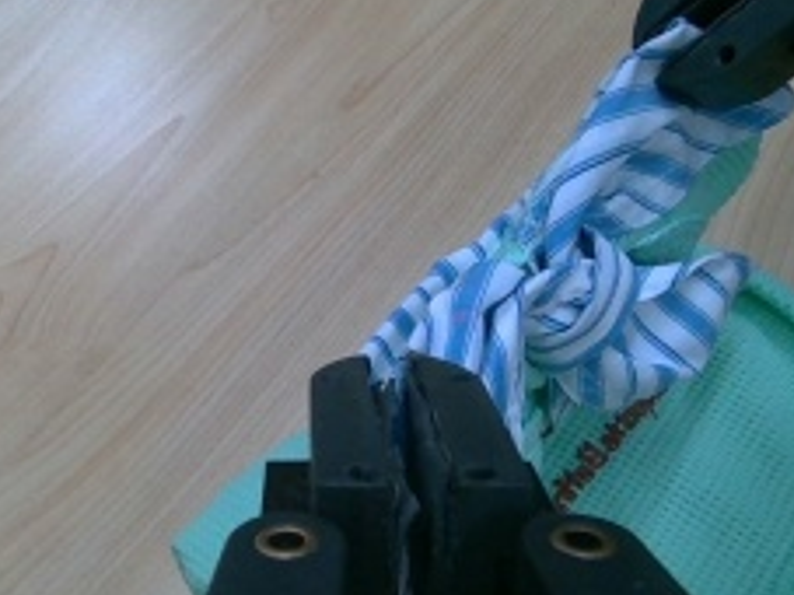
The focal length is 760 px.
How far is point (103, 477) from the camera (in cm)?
22.2
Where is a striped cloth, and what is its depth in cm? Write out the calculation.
Location: (575, 327)
Edges: (531, 186), (708, 350)
Apparent span = sqrt((708 - 531)**2 + (350 - 186)**2) = 241 px
Real span ~ 4.6 cm
Depth = focal length * real span / apparent span = 760 * 4.6 / 241 = 14.5 cm
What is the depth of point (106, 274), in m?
0.259
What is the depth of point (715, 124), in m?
0.144
